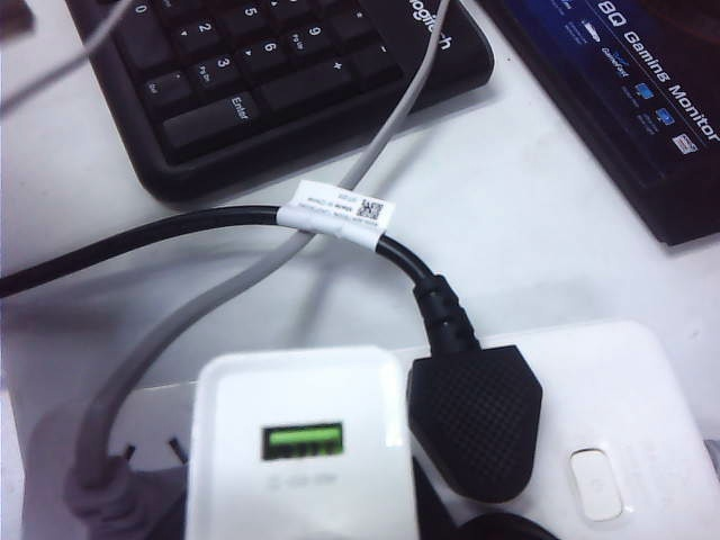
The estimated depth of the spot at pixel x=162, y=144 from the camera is 7.4 in.
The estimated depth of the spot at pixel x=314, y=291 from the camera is 7.4 in.
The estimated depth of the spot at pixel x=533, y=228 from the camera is 8.1 in.
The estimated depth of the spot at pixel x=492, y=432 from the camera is 4.8 in.
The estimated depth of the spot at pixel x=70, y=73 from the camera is 8.5 in.
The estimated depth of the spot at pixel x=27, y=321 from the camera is 6.9 in.
